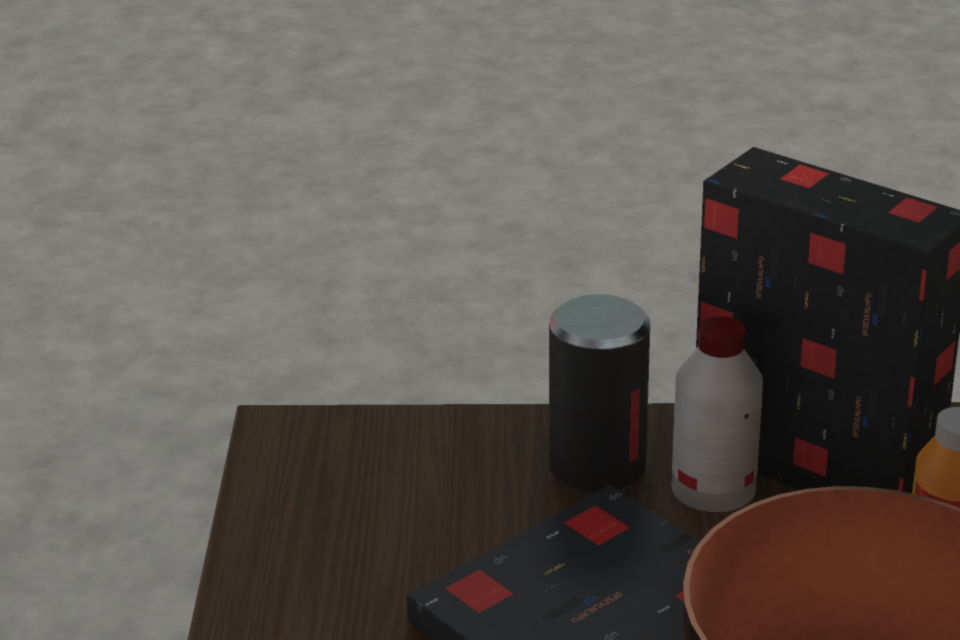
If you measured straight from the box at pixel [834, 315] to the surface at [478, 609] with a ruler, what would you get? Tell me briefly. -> About 0.29 m.
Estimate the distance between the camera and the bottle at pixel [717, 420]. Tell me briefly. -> 1.32 m.
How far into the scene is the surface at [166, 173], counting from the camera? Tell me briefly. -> Depth: 3.64 m.
